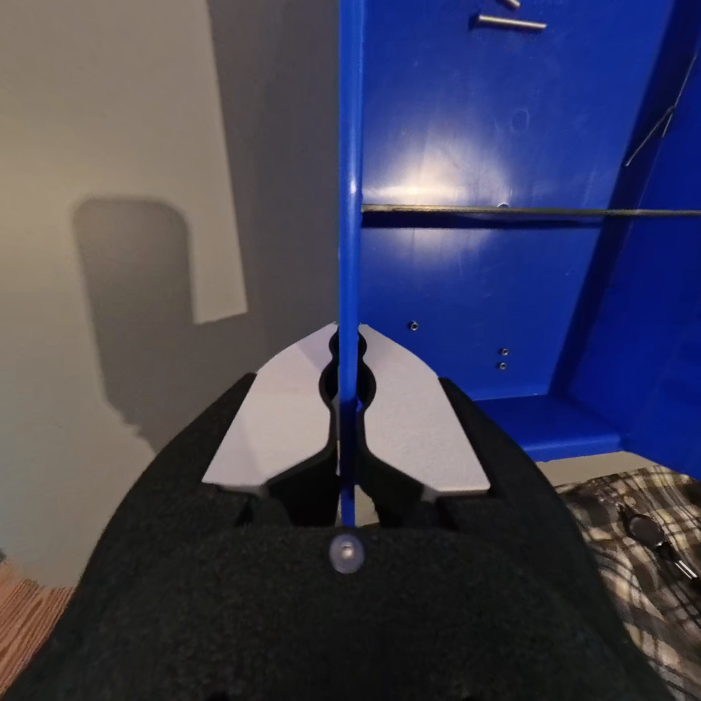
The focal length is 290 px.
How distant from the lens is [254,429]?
0.076 meters

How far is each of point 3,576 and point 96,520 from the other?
0.947 ft

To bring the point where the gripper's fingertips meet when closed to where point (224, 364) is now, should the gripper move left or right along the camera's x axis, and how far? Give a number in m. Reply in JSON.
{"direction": "left", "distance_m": 0.078}

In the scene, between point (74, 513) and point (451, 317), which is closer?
point (451, 317)

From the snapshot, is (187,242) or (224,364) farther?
(224,364)

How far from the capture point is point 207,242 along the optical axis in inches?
6.10

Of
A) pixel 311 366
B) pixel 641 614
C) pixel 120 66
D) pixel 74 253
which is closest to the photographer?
pixel 311 366

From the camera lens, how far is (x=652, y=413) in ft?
0.586

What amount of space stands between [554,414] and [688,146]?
6.51 inches

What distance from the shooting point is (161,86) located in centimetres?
12.8

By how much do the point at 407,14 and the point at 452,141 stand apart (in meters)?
0.053

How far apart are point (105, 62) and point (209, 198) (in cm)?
5.9

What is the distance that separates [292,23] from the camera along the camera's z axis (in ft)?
0.417

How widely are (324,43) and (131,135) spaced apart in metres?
0.096

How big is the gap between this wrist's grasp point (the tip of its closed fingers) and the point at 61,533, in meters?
0.266

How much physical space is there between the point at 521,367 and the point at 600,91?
0.158 meters

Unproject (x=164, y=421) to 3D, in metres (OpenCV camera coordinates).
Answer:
(-0.121, 0.046, 0.192)

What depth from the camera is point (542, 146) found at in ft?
0.519

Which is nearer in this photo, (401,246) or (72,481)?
(401,246)

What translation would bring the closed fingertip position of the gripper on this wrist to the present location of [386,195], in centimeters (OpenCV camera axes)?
(1.9, -7.1, 0.9)

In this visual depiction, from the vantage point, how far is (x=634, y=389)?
0.186 m

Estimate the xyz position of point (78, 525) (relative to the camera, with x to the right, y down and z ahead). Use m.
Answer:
(-0.199, 0.128, 0.215)

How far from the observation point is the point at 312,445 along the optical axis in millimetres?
72

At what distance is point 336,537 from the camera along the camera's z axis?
0.051 meters

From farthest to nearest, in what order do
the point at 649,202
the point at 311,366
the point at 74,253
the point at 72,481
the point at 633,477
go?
the point at 633,477
the point at 72,481
the point at 649,202
the point at 74,253
the point at 311,366

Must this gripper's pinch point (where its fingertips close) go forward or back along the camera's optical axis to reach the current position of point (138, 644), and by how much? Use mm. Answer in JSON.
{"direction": "back", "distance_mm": 104}

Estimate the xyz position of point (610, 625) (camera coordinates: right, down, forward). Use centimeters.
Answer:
(4.0, 4.3, 4.5)
